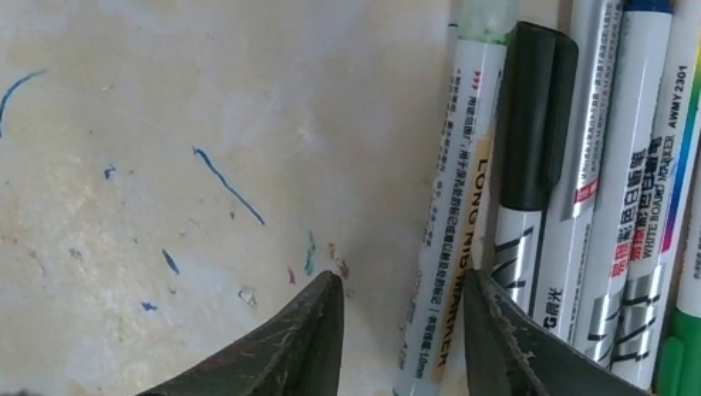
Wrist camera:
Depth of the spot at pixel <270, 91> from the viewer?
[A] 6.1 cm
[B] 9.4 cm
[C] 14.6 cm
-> C
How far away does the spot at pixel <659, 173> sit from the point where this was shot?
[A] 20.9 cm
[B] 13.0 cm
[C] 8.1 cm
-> B
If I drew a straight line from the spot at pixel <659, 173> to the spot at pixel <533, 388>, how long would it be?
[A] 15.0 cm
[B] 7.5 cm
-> B
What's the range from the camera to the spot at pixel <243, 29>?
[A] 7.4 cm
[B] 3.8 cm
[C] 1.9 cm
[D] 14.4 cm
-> D
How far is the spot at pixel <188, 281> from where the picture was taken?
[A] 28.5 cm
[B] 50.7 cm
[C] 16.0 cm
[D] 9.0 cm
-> C
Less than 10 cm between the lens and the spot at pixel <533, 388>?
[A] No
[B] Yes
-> B
